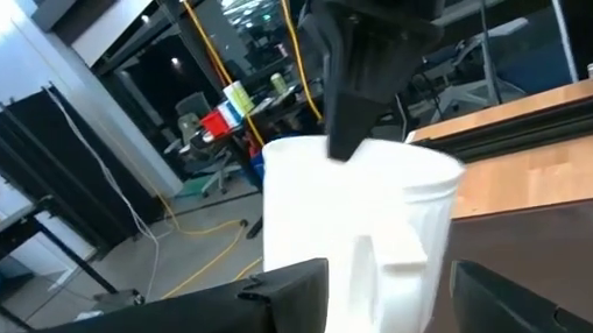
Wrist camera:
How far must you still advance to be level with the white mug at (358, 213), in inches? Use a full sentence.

Measured along the approach axis, the fingertips are short of the white mug at (358, 213) by 1.3in.

